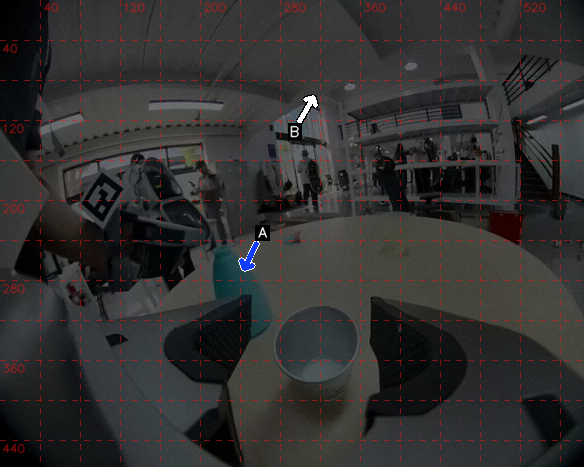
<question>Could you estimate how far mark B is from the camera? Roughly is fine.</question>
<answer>8ft</answer>
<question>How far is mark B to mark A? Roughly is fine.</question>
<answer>11ft</answer>
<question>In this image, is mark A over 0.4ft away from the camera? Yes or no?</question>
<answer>Yes</answer>
